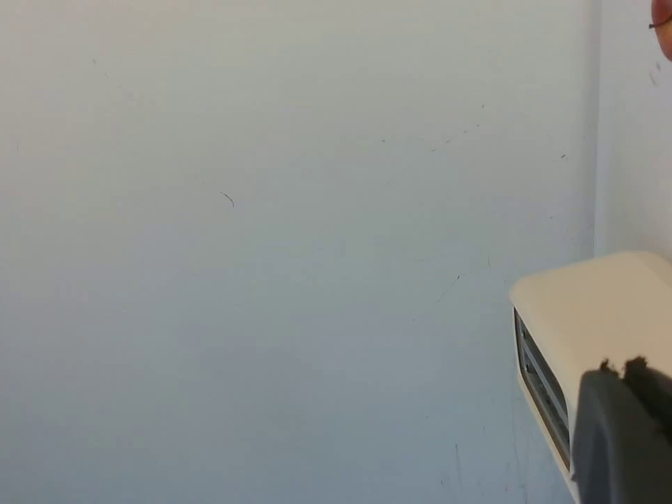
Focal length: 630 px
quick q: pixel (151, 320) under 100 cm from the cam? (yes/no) Yes.
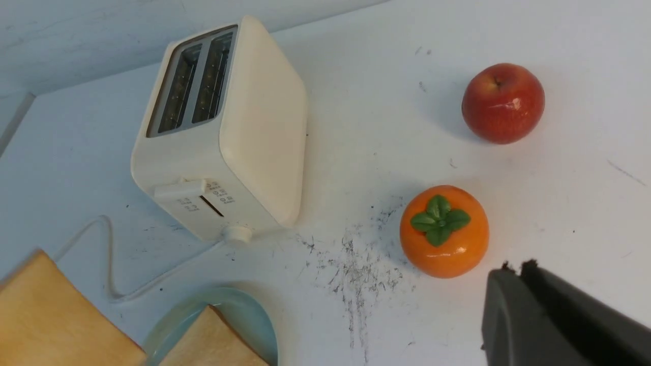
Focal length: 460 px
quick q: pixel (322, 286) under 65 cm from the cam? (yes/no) Yes.
